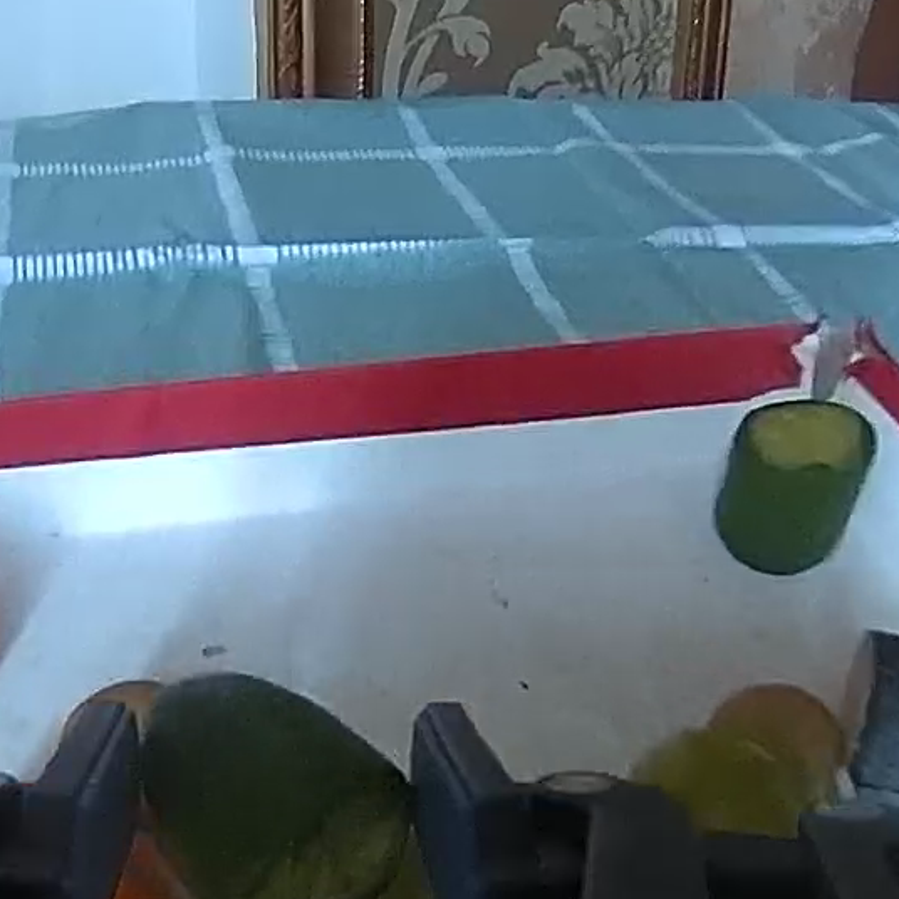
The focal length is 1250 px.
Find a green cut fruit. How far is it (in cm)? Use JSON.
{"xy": [280, 817], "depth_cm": 15.5}
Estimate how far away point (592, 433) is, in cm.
30.3
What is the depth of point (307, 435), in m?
0.29
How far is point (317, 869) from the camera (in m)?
0.15
